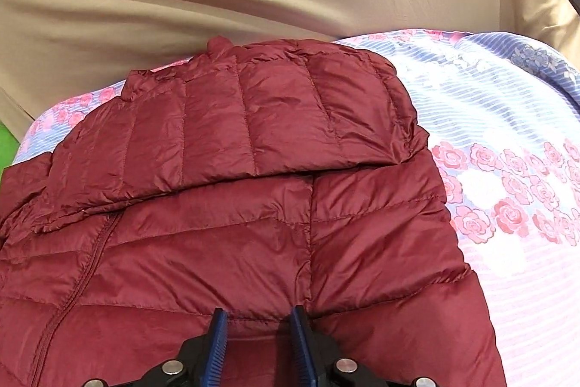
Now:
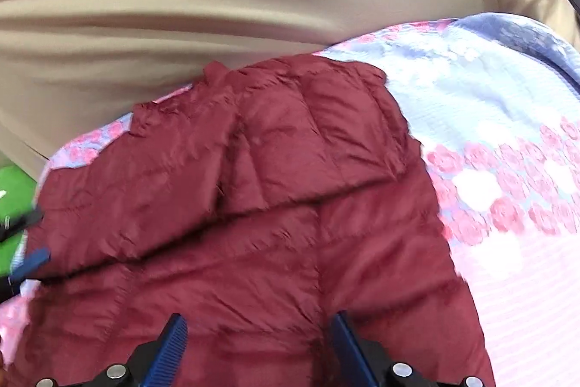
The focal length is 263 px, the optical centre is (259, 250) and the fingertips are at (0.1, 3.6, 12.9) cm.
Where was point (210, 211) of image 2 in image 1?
[196, 173]
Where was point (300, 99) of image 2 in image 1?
[307, 75]
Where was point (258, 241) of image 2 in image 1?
[244, 211]
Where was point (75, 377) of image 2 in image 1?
[27, 346]
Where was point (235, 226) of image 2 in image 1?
[220, 191]
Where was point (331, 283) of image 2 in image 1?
[324, 265]
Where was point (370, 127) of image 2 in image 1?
[378, 110]
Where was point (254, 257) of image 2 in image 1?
[238, 228]
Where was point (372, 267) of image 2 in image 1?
[372, 252]
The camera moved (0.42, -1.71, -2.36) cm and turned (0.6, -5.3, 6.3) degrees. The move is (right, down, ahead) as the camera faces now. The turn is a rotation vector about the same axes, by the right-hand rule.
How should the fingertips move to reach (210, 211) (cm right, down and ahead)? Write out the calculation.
Match in image 1: (196, 173)
Lens distortion: small
Without the rotation = (196, 173) rotated by (-0.6, 5.3, -6.3) degrees = (214, 183)
Disparity in y = 183 − 211 = -28 px
Pixels from centre = 183 − 250 = -67 px
Depth = (focal length × move down − pixels from centre × move ahead) ÷ disparity = (263 × (-1.71) − (-67) × (-2.36)) ÷ (-28) = (-449.73 − 158.12) ÷ (-28) = -607.85 ÷ (-28) = 21.7 cm
Right of the camera = (x − centre x) × depth ÷ focal length = (210 − 259) × 21.7 ÷ 263 = -4.0 cm
Down from the camera = (y − centre y) × depth ÷ focal length = (211 − 250) × 21.7 ÷ 263 = -3.2 cm
Offset = (right, down, depth) − fingertips = (-4.0, -3.2, 21.7) − (0.1, 3.6, 12.9) = (-4.1, -6.8, 8.8) cm
Between the fingers? no
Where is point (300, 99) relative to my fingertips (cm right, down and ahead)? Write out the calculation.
Match in image 1: (307, 75)
Lens distortion: too large to triangulate
Estimated depth ≈ 22.1 cm
Right of the camera ≈ 4.0 cm
Down from the camera ≈ -14.5 cm
Offset = (right, down, depth) − fingertips = (4.0, -14.5, 22.1) − (0.1, 3.6, 12.9) = (3.9, -18.1, 9.2) cm
Between the fingers? no
